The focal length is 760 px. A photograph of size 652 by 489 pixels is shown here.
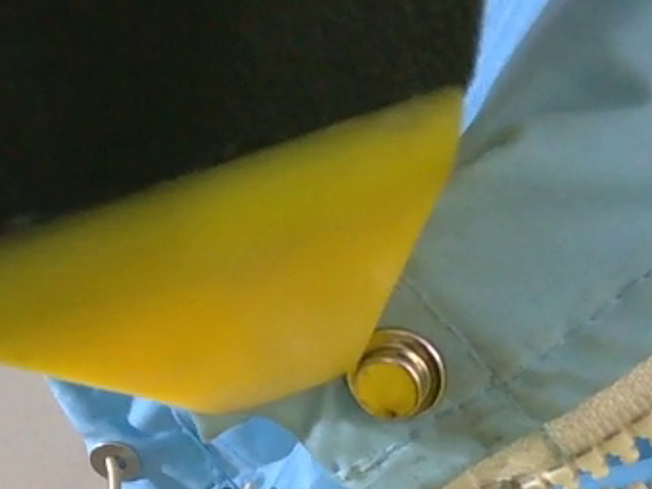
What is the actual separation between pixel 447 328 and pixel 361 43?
4.0 cm

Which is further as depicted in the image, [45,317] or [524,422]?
[524,422]

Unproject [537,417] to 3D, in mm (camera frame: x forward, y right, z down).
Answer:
(75, 22, 18)

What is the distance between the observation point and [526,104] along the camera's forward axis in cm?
7.3

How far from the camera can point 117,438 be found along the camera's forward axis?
0.181 m

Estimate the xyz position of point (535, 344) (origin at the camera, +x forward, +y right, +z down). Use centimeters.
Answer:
(7.4, 2.1, 1.0)

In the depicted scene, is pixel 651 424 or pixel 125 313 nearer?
pixel 125 313

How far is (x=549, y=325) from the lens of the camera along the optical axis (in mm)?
73

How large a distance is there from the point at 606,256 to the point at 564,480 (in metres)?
0.024

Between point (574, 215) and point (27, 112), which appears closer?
point (27, 112)

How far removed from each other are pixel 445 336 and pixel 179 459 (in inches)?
4.88

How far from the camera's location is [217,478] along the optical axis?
0.178 m

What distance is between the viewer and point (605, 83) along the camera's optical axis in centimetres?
7.2

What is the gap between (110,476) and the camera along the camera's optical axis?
17.8 cm

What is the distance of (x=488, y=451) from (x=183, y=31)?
55 millimetres

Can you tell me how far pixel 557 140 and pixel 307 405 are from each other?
36 mm

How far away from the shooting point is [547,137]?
0.071 metres

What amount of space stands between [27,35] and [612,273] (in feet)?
0.186

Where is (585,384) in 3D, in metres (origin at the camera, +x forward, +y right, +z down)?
(0.075, 0.027, 0.014)

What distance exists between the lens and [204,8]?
38 mm

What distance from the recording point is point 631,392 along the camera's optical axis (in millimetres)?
74
